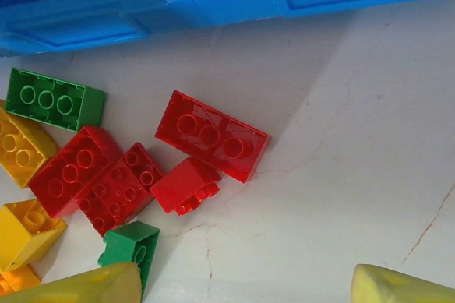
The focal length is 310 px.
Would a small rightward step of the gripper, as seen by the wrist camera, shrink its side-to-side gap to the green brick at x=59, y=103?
no
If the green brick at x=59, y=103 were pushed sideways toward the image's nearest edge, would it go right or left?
left
